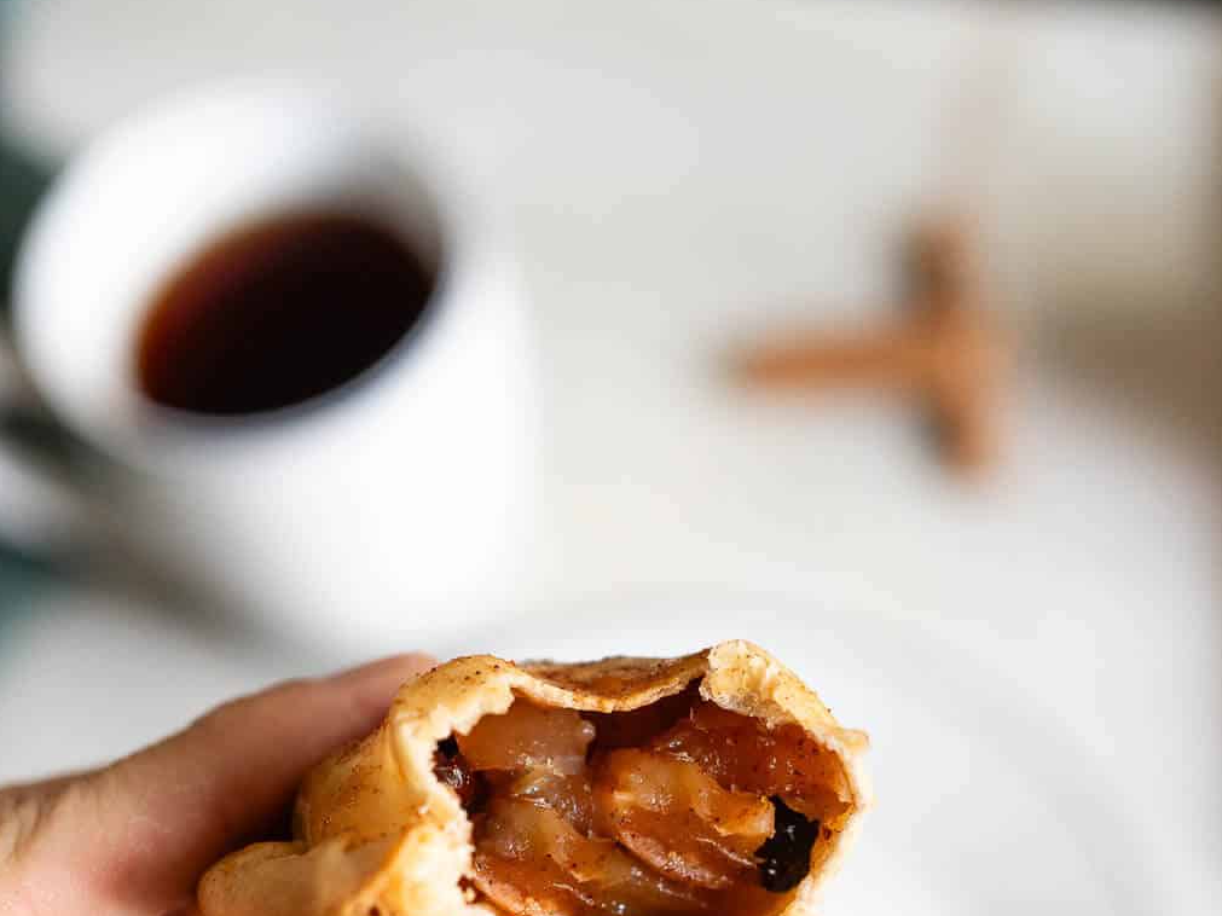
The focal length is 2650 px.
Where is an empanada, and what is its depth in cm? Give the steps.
Position in the image: (559, 819)
Edges: (204, 882), (853, 766)
Span in pixels = √((853 − 204)² + (882 − 766)²) = 659 px
Actual span ≈ 8.7 cm
Distance = focal length × actual span ÷ span in pixels = 2650 × 8.7 ÷ 659 = 35.0 cm
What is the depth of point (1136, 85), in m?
0.626
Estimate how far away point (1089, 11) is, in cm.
63.6
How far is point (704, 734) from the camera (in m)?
0.356
